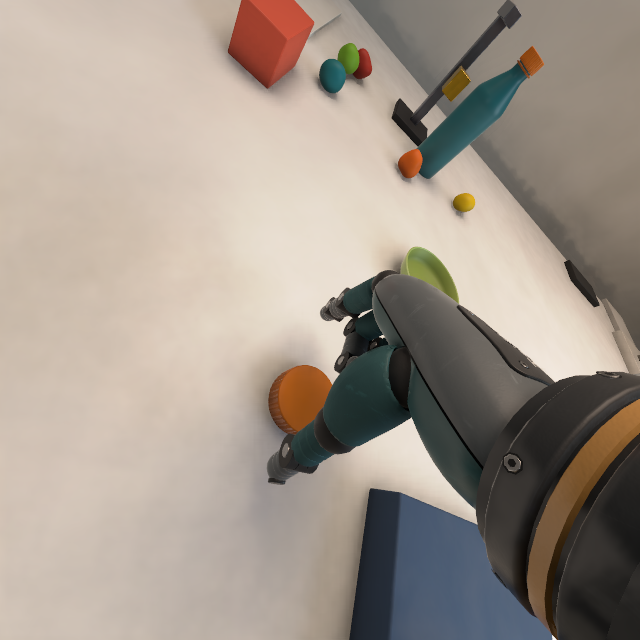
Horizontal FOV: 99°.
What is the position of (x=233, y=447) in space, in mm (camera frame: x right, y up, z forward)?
(-58, -86, 184)

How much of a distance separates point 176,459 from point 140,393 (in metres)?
0.046

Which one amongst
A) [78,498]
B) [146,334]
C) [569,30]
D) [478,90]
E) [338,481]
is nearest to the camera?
[78,498]

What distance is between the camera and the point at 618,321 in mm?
1240

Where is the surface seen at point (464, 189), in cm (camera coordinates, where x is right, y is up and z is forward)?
(37.5, 33.9, 70.8)

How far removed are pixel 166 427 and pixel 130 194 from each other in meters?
0.174

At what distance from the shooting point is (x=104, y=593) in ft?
0.426

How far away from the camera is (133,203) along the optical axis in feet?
0.679

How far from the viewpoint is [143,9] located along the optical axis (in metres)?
0.290

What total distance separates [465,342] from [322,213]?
0.943 ft

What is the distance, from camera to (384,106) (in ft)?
1.965

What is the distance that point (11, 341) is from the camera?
14.4cm

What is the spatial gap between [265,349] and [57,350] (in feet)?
0.409

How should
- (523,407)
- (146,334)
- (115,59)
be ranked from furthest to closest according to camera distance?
(115,59)
(146,334)
(523,407)

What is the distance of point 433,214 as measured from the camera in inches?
20.84

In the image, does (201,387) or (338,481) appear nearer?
(201,387)

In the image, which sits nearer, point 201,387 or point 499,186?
point 201,387

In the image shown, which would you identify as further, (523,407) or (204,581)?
(204,581)

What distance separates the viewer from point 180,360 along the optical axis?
7.30 inches

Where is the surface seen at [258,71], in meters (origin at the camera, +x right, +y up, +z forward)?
(-0.079, 0.321, 0.352)

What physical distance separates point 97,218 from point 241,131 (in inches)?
7.67

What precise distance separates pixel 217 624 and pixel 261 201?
0.319 metres

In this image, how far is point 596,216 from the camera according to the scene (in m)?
1.148
